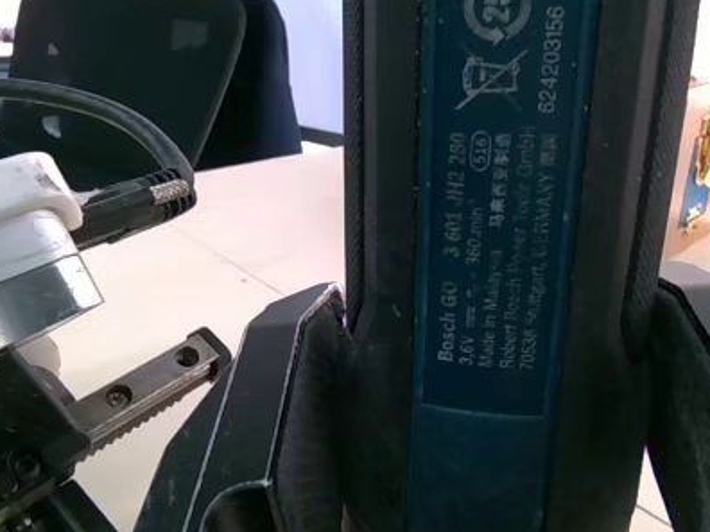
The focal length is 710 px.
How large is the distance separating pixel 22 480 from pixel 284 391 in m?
0.091

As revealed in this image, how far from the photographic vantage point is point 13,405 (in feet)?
0.464

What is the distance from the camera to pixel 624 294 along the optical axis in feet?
0.233

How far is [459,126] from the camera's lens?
66 millimetres

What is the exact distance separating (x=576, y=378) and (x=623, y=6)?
0.037 meters

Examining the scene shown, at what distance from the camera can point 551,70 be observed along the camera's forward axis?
6.3 cm

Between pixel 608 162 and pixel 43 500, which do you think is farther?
pixel 43 500

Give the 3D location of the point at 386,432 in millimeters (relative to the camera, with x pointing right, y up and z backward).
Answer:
(4, -19, -81)

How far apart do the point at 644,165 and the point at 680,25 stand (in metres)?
0.014

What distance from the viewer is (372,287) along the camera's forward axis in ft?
0.251

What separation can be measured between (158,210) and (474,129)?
77mm

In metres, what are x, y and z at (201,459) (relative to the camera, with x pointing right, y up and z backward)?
(-0.014, -0.018, -0.066)

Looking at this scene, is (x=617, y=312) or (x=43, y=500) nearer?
(x=617, y=312)

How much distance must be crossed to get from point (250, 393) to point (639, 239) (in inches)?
1.68

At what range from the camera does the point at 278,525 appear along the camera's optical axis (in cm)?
6.3

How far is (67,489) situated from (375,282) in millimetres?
98

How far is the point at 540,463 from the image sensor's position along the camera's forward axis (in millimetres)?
77

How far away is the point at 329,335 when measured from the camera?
0.090m

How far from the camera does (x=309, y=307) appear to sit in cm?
8.9

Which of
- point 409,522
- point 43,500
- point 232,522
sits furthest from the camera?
point 43,500

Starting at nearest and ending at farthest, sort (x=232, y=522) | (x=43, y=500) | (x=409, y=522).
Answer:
(x=232, y=522) < (x=409, y=522) < (x=43, y=500)

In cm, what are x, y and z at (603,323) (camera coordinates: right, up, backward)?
(2.6, -0.6, -7.1)

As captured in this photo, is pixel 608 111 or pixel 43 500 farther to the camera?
pixel 43 500
